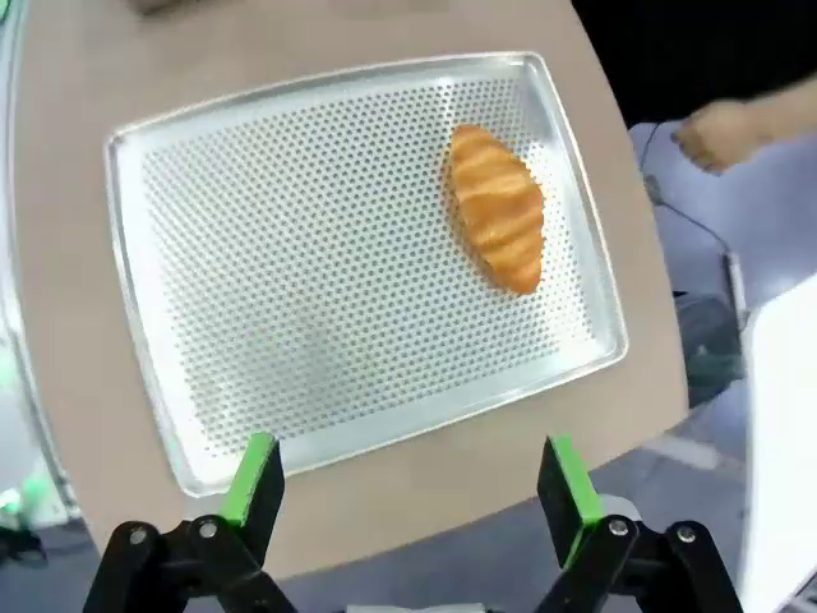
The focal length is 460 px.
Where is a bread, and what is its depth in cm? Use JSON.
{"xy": [498, 192], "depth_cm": 33.3}
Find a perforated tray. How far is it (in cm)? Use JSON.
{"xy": [310, 303], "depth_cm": 35.0}
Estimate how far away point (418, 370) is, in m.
0.367
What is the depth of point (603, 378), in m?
0.406
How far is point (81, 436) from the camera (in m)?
0.307
